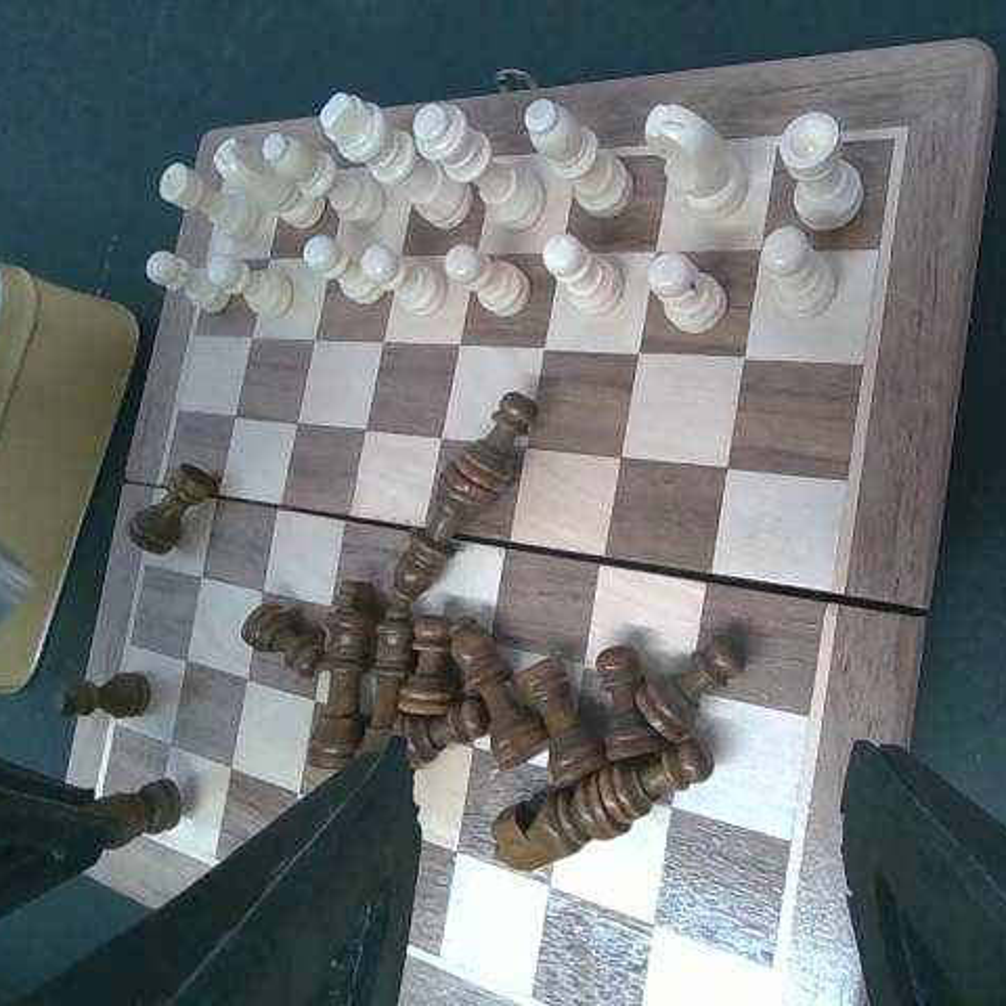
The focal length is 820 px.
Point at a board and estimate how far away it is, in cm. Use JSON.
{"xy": [770, 449], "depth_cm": 21.0}
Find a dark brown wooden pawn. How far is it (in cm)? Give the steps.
Position in the image: (156, 525)
Opposite edges: (140, 546), (206, 473)
Span in the image = √((206 - 140)² + (546 - 473)²) = 98 px
Physical span ≈ 3.4 cm
Depth = focal length · physical span / span in the image = 820 · 3.4 / 98 = 28.4 cm
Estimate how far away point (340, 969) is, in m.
0.08
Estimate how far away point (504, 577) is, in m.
0.24
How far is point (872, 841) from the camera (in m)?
0.08
